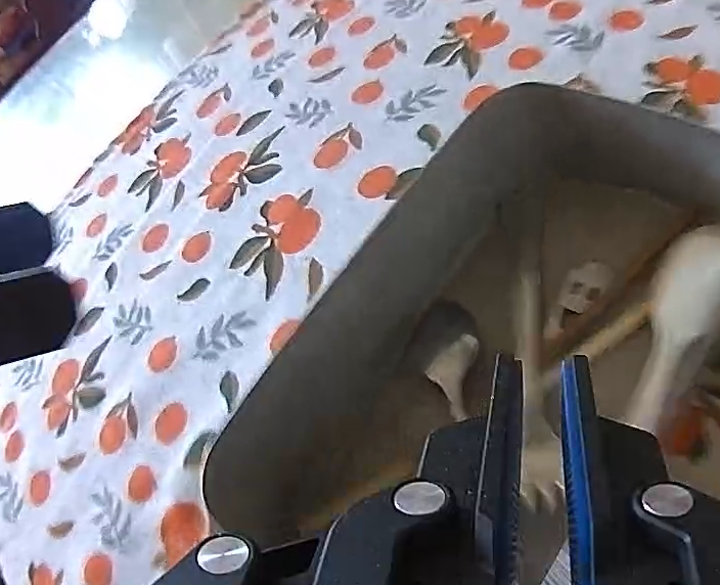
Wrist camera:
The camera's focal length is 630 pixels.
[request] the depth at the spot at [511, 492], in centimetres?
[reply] 8.6cm or so.
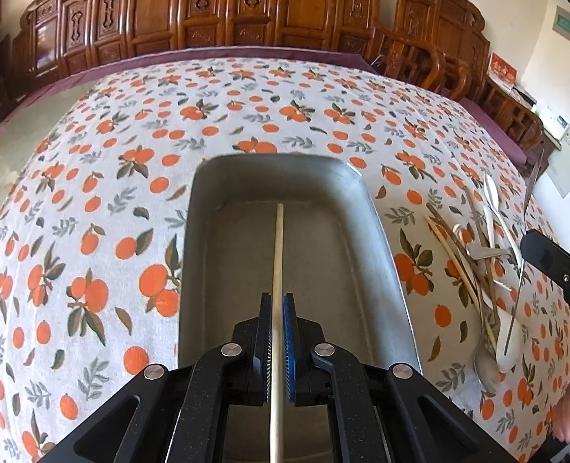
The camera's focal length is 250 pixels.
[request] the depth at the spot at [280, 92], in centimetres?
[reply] 35.8cm or so.
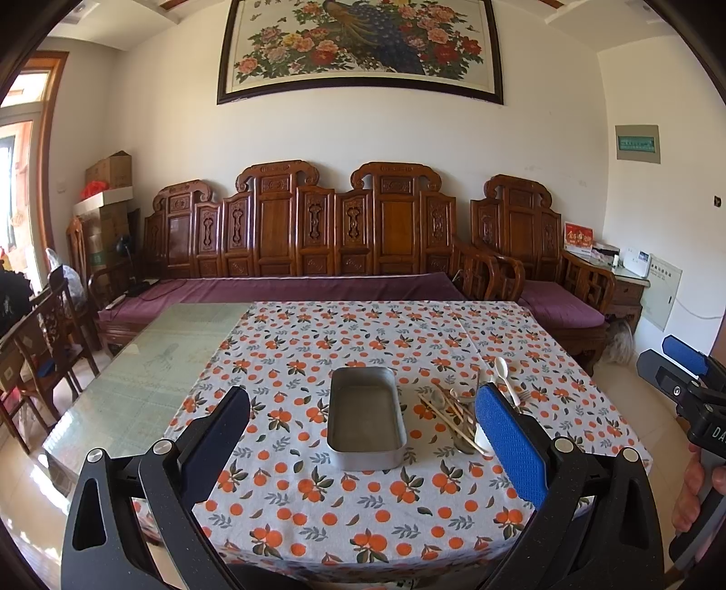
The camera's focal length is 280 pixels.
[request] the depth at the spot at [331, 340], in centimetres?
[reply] 74.3cm or so.
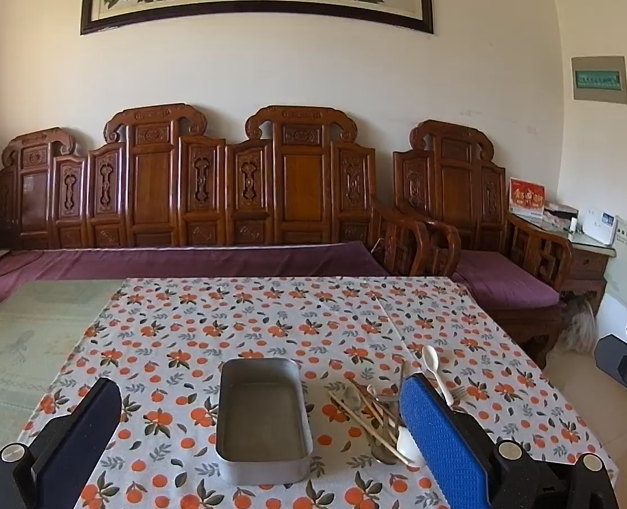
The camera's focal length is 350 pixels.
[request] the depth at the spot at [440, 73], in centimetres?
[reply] 157.4cm or so.
